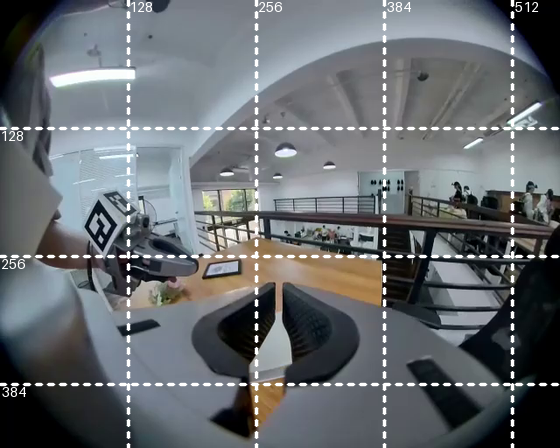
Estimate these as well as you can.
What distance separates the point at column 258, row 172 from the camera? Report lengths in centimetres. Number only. 587.5
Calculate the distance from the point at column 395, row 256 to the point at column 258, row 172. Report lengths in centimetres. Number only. 602.4
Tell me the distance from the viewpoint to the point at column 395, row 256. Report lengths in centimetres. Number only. 64.9
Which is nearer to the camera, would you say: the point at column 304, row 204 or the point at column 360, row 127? point at column 360, row 127
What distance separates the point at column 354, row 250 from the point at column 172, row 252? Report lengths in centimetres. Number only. 95.5
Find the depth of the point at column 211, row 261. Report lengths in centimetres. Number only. 78.5
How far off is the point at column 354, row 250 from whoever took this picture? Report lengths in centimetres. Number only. 83.0
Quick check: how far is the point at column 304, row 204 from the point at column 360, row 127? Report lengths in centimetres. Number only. 439.9
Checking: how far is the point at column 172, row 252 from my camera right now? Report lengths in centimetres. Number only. 19.8
